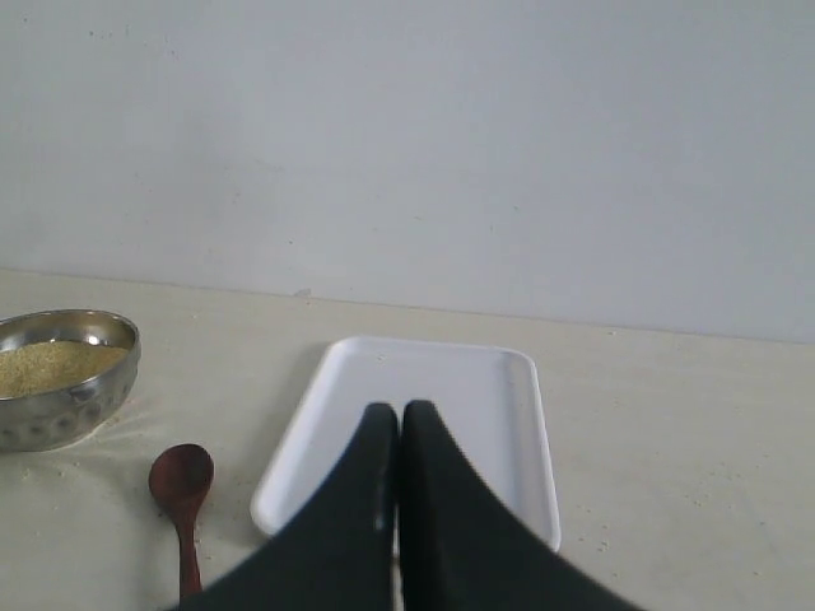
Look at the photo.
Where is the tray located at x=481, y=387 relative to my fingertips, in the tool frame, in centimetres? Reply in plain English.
In the tool frame, the offset from the fingertips to the tray located at x=481, y=387 is 7.4 cm to the right, 21.3 cm down and 38.6 cm forward.
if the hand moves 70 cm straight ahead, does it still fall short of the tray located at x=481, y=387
Nope.
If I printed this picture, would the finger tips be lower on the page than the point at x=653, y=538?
Nope.
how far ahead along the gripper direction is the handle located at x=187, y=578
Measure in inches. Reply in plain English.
The axial distance from the jaws to the handle located at x=187, y=578 is 6.9 in.
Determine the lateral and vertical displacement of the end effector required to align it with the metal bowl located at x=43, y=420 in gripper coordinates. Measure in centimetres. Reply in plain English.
In the tool frame, pointing the fingers straight at the metal bowl located at x=43, y=420 calls for a shift of 24.1 cm to the left and 16.9 cm down.
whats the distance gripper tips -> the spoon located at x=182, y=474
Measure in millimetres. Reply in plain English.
Right now, the spoon located at x=182, y=474 is 355 mm from the gripper tips.
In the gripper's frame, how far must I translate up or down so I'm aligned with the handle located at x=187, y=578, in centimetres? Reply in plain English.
The up/down move of the end effector in its own frame that lines it up with the handle located at x=187, y=578 is 21.0 cm down.
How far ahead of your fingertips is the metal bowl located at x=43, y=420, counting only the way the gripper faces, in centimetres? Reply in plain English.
Measured along the approach axis, the fingertips are short of the metal bowl located at x=43, y=420 by 27.1 cm.
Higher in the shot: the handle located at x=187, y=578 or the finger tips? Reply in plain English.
In the shot, the finger tips appear higher than the handle located at x=187, y=578.
